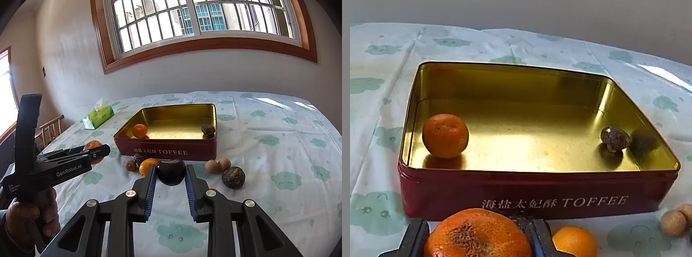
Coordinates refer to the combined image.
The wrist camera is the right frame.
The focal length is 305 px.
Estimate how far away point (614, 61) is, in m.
0.538
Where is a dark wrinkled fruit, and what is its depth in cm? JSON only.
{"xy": [616, 139], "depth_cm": 29.5}
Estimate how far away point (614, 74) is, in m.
0.488
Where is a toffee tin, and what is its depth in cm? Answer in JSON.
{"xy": [534, 198], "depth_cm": 21.4}
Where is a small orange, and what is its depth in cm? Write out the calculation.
Pixel: (445, 135)
Edge pixels: (421, 136), (469, 136)
Size in the image = 469 - 421 = 48 px
True size ~ 4.1 cm
Distance = focal length * true size / size in the image = 305 * 4.1 / 48 = 26.1 cm
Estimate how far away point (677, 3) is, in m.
0.612
